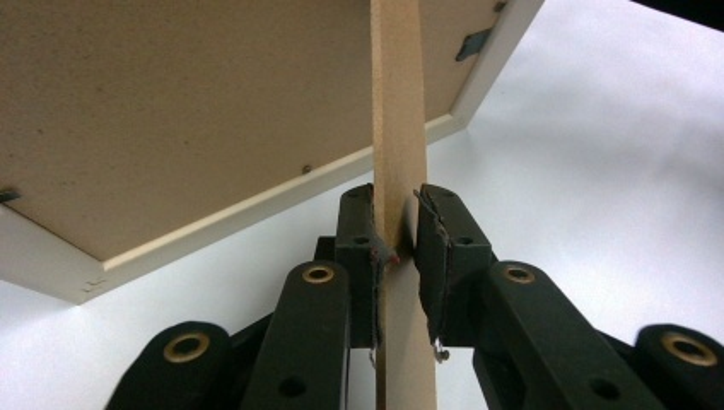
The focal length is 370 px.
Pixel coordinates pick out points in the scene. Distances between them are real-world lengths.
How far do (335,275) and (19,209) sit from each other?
127 millimetres

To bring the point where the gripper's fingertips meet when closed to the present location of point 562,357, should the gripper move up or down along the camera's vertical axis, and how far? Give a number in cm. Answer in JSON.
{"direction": "down", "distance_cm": 1.9}

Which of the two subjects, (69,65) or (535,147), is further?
(535,147)

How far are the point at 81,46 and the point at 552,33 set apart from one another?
36.5 cm

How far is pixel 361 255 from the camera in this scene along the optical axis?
3.01 inches

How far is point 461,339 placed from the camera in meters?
0.081

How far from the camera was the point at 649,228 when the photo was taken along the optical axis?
218mm

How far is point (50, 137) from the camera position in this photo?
0.112 metres

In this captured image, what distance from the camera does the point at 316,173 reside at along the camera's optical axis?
20.8cm

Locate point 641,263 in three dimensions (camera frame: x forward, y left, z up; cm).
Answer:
(20.4, -15.5, -3.2)

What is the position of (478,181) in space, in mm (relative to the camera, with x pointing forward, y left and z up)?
(233, -74, 15)

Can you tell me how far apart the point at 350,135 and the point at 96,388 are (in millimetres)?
166

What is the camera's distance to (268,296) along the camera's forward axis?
7.39 inches

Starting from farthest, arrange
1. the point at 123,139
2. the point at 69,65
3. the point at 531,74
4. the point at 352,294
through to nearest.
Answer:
the point at 531,74 > the point at 123,139 > the point at 69,65 > the point at 352,294

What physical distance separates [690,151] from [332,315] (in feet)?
1.017

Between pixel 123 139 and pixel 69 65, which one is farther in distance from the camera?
pixel 123 139

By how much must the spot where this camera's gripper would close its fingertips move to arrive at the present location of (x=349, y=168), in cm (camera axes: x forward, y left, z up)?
(10.8, 1.8, 2.4)

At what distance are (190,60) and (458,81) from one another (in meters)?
0.152

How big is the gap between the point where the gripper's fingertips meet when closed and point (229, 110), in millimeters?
77

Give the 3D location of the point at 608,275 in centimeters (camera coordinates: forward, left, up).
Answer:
(19.9, -13.4, -3.8)

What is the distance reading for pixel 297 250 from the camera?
7.99 inches

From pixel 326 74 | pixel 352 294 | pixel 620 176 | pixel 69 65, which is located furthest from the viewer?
pixel 620 176

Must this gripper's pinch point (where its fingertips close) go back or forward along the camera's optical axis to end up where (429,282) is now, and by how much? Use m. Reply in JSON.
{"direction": "back", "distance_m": 0.023}

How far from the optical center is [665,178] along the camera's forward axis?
9.47 inches

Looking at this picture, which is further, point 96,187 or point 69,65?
point 96,187

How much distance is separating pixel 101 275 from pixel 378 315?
159 millimetres

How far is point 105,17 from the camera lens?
9.5 cm
